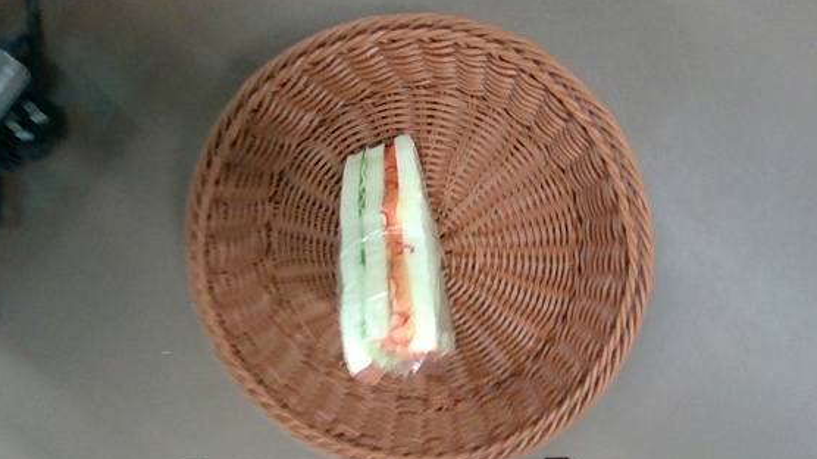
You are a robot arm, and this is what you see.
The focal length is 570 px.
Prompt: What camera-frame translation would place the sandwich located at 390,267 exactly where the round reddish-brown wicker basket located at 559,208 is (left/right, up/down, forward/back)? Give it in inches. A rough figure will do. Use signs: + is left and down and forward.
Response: (-4, -2, 3)

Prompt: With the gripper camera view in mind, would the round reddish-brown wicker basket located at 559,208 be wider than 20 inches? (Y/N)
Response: N

